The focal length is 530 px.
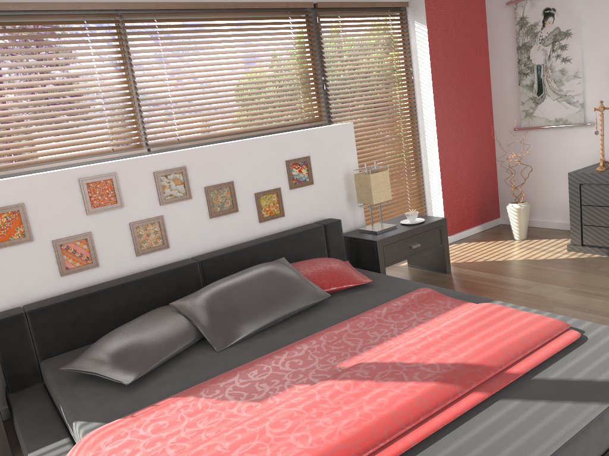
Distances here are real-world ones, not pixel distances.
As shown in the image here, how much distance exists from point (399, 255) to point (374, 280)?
2.12ft

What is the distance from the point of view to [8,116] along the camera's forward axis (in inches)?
114

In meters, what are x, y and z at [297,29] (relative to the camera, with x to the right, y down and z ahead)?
(-0.05, -1.45, 3.83)

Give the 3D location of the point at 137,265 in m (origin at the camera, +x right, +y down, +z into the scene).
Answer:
(-0.97, 0.21, 3.04)

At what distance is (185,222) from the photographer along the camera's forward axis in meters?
3.19

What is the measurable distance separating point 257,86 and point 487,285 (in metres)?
2.11

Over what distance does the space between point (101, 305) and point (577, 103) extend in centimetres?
388

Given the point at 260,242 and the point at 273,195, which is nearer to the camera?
the point at 260,242

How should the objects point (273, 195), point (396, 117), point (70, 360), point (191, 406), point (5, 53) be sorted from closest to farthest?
point (191, 406) → point (70, 360) → point (5, 53) → point (273, 195) → point (396, 117)

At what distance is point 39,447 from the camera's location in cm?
206

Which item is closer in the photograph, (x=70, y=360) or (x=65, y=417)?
(x=65, y=417)

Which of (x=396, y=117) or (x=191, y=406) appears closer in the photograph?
(x=191, y=406)

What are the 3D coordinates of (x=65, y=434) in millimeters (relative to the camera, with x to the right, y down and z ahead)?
(-960, 834, 2121)

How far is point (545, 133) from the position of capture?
15.0 ft

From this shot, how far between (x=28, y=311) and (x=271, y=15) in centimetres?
252

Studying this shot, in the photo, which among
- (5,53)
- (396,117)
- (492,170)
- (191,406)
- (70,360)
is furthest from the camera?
(492,170)

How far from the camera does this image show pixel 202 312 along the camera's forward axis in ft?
8.33

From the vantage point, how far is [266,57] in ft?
12.4

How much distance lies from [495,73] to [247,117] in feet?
8.26

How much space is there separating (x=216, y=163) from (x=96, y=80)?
2.74ft

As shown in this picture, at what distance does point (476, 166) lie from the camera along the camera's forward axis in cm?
488

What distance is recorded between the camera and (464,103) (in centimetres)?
471

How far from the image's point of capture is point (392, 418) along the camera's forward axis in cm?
161
